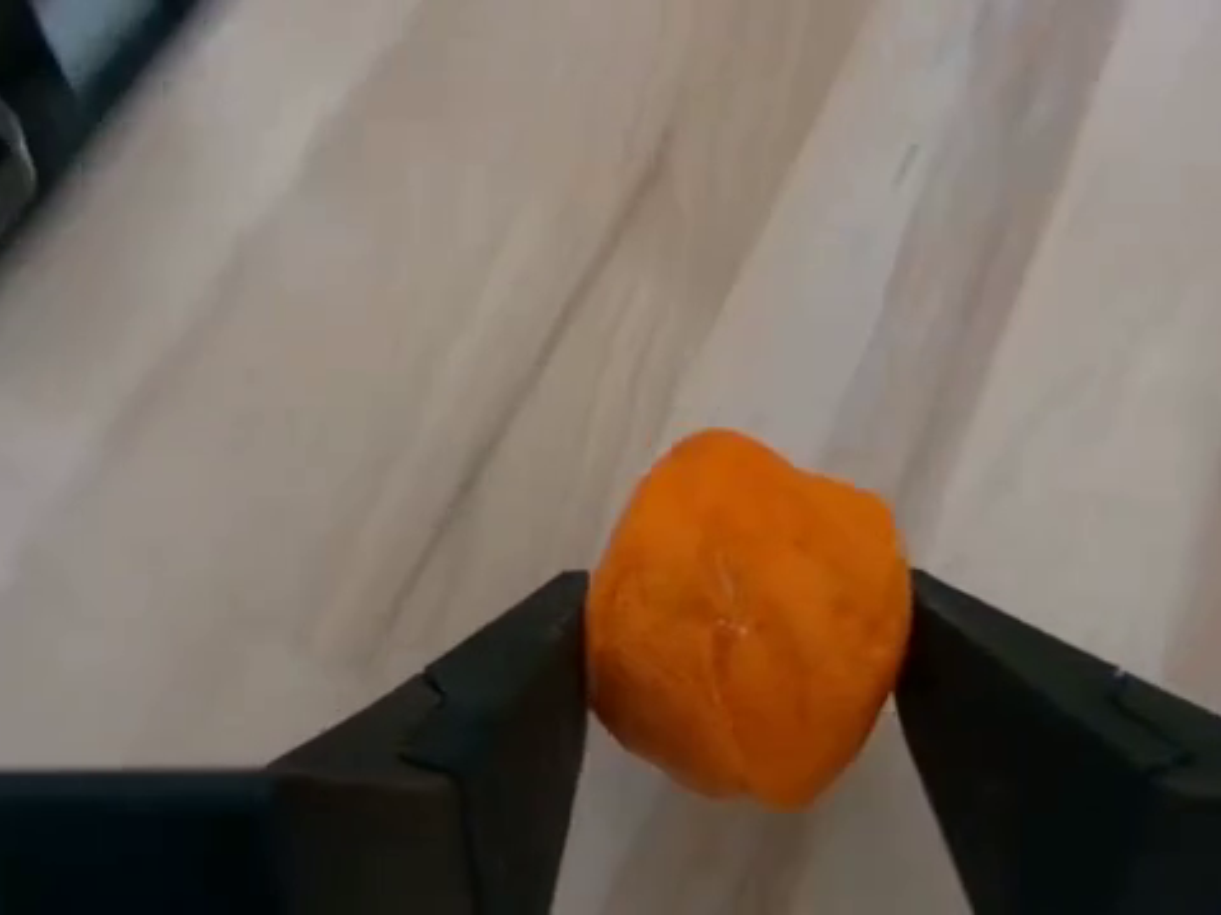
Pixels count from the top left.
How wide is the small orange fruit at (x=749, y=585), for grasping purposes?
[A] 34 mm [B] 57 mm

[A] 34 mm

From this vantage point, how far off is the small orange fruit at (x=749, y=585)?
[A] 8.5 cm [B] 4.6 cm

[A] 8.5 cm

